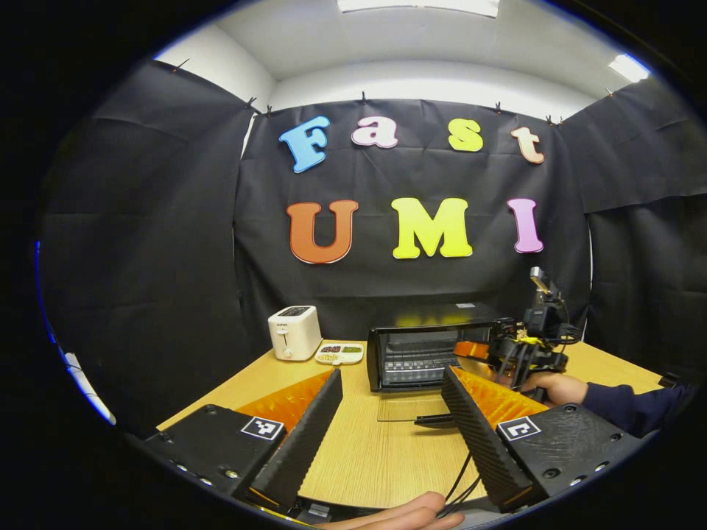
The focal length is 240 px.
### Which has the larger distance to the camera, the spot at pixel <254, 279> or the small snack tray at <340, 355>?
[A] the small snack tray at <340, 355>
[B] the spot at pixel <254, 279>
B

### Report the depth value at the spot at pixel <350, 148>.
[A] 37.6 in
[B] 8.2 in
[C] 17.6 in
A

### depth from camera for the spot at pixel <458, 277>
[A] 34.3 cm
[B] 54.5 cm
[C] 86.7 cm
C

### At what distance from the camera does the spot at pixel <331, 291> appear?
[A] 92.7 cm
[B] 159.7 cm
A

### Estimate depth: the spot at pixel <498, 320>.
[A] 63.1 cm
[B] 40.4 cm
B

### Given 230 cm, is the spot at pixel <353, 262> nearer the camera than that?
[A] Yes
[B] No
A

